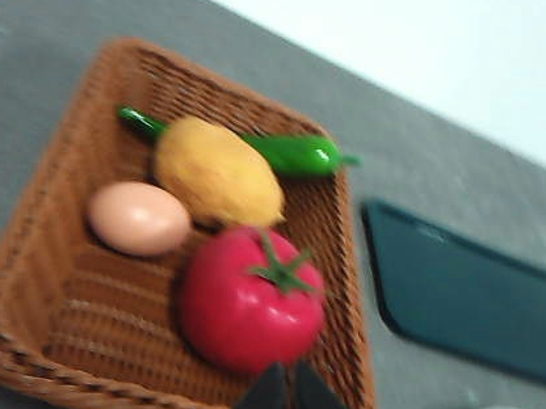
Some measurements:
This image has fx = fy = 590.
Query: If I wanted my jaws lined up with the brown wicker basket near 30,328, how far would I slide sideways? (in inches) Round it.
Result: left by 5 inches
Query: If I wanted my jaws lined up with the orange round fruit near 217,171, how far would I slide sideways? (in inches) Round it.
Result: left by 2 inches
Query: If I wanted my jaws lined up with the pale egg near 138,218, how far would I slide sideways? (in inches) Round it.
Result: left by 3 inches
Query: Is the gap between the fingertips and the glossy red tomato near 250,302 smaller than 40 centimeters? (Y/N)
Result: Y
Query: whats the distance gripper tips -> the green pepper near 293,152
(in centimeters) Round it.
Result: 32 centimeters
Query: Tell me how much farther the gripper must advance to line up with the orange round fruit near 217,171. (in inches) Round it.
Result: 10 inches
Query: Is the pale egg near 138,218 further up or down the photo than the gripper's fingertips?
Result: up
